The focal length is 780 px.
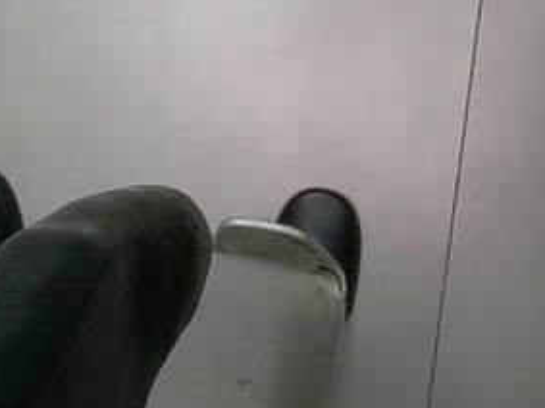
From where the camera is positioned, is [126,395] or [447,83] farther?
[447,83]

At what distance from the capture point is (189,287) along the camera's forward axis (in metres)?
0.104

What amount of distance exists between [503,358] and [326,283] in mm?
393

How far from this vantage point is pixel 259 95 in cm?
63.2

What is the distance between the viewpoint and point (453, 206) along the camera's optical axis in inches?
24.48

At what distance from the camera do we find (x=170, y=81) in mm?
639

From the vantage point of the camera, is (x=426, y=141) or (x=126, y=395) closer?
(x=126, y=395)

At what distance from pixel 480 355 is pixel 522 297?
59 millimetres

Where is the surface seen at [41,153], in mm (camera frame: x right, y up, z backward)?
(-181, 42, -655)

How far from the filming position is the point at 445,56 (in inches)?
24.08

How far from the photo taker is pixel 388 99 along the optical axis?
2.033 ft

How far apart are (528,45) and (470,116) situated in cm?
7.4

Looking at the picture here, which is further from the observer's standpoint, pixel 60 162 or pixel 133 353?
pixel 60 162

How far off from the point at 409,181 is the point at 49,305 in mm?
570

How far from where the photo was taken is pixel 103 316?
75mm

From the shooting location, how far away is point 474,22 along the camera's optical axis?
60.7 centimetres

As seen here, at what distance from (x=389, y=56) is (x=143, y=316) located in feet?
1.823

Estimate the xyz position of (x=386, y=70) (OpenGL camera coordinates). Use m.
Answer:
(0.092, 0.108, -0.619)

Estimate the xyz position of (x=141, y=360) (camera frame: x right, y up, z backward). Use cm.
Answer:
(-1.4, -1.7, -9.1)

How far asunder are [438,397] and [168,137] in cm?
30.6

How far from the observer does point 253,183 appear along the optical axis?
63.8 centimetres
